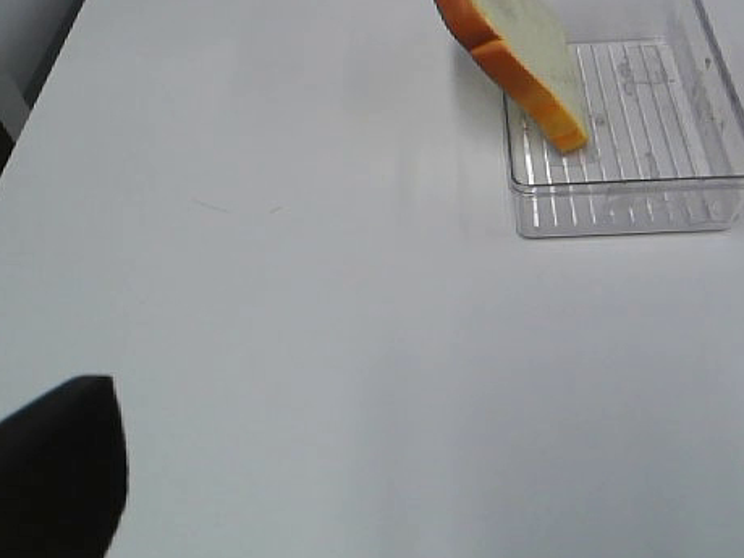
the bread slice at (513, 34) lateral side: right
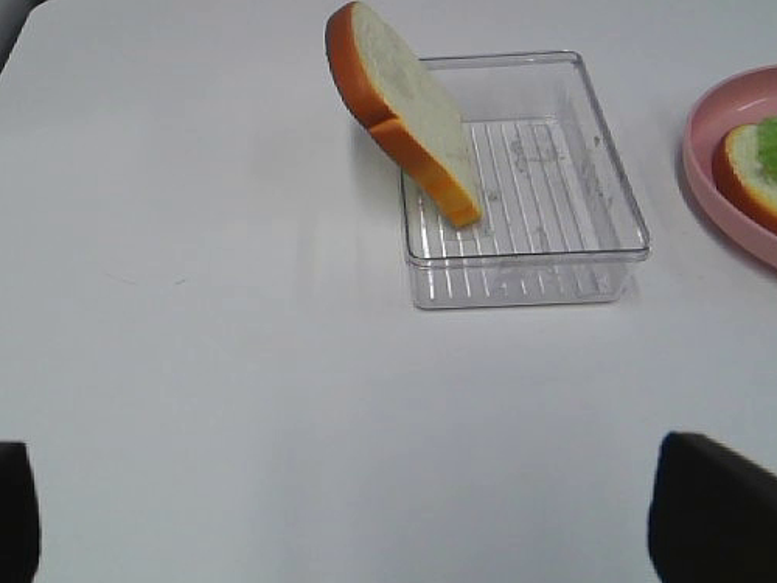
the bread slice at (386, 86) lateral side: right
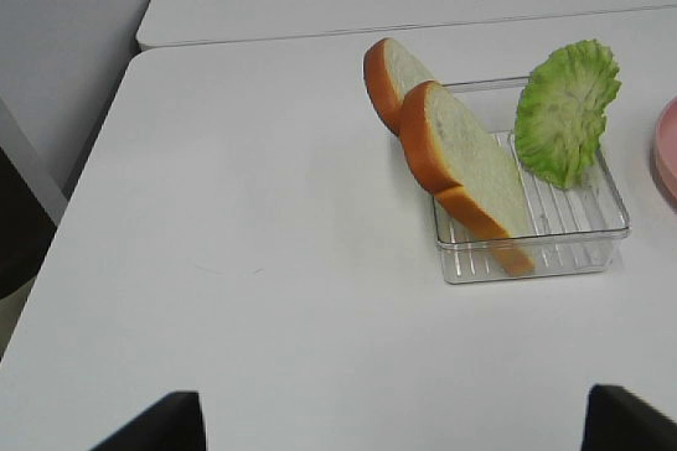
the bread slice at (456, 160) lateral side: right
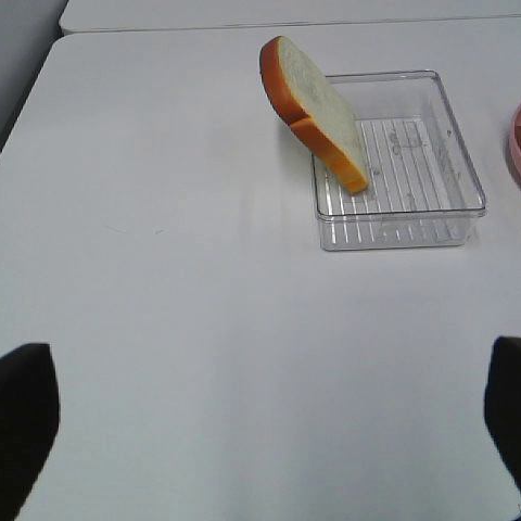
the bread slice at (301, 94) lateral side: right
